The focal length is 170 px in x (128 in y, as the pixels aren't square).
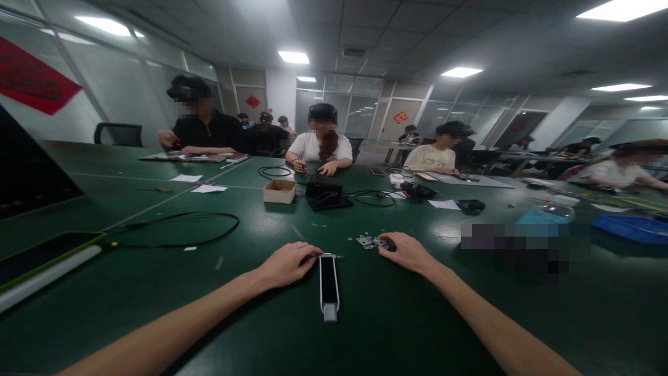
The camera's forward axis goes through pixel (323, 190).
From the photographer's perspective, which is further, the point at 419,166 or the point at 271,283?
the point at 419,166

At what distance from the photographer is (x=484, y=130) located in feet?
21.97

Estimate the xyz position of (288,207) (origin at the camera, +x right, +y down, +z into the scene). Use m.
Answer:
(-0.122, 0.077, 0.582)

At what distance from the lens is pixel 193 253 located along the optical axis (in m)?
0.35

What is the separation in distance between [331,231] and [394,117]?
243.14 inches

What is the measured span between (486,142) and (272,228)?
28.855 feet

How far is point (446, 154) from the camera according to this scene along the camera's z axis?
1.40 m

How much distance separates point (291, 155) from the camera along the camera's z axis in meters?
1.11

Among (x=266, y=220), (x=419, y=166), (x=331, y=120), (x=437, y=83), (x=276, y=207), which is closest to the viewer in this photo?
(x=266, y=220)

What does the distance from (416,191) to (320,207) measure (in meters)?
0.48

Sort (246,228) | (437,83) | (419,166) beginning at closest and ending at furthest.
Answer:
(246,228) < (419,166) < (437,83)

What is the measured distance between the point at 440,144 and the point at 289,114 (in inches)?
180.96

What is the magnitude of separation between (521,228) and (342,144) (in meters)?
0.99

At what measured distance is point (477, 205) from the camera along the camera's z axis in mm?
658

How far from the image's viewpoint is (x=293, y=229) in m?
0.46

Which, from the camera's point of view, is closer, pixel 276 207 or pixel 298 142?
pixel 276 207

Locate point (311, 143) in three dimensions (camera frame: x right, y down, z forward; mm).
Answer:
(-88, -446, 1177)

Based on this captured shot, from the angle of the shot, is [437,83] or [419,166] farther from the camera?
[437,83]

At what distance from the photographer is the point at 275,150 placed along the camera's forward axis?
2731mm

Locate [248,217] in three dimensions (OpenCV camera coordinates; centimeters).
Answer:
(-22.6, 10.8, 49.9)

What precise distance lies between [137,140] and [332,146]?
1.98 meters

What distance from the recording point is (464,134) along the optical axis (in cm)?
124.4

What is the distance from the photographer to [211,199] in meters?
0.59
